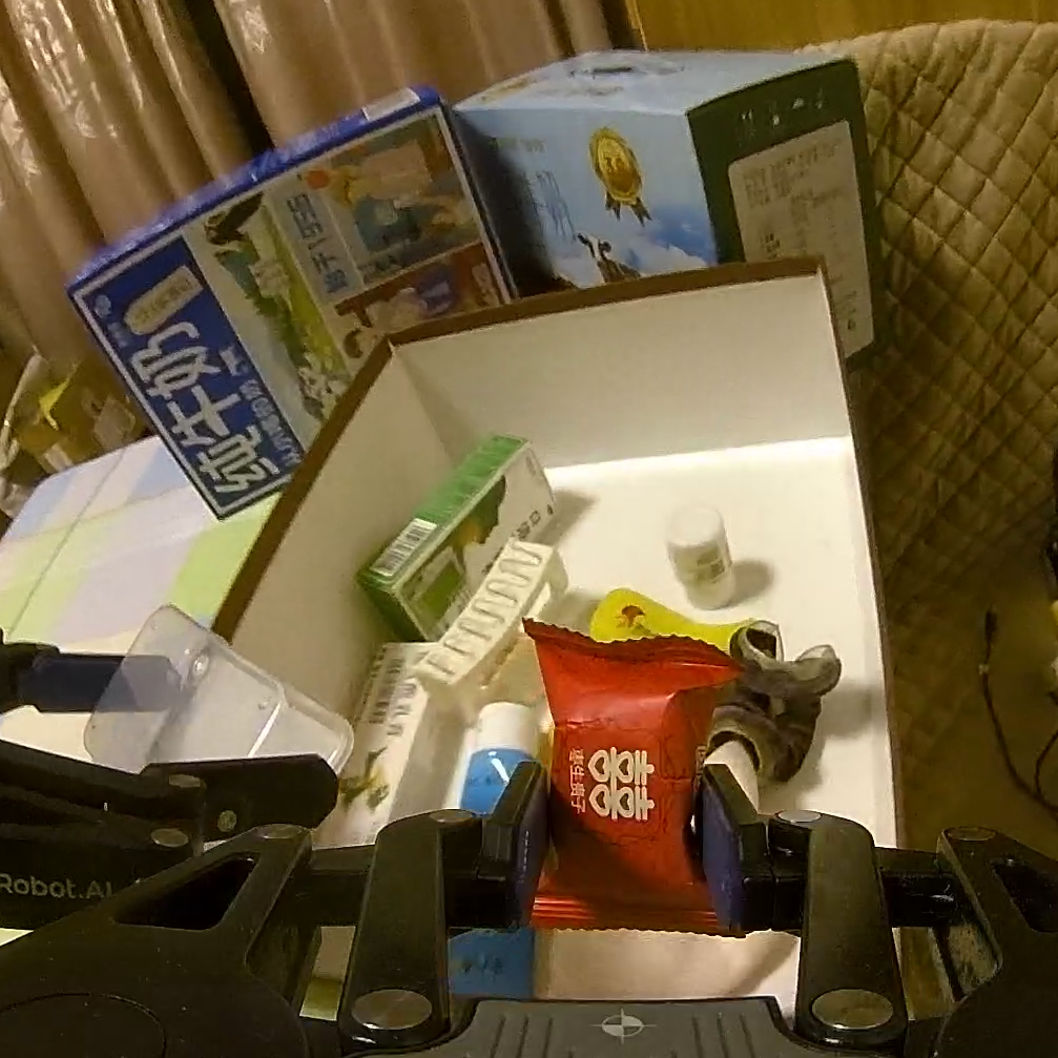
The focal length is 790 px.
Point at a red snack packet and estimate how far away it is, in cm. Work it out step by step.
Location: (631, 704)
Edge pixels: (624, 927), (632, 640)
Apparent span = √((632 − 624)² + (927 − 640)²) = 287 px
Real span ≈ 5.2 cm
Distance from the camera = focal length × real span ÷ apparent span = 790 × 5.2 ÷ 287 = 14.3 cm
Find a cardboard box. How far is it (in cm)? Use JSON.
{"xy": [241, 311], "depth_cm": 46.0}
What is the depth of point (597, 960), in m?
0.27
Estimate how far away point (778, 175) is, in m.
0.36
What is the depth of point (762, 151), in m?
0.35
